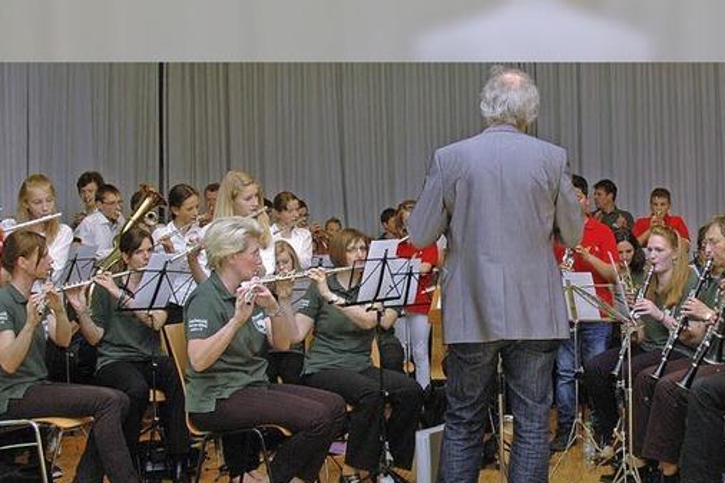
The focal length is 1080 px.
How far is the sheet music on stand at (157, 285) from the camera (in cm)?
464.5
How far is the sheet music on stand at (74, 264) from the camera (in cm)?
559.0
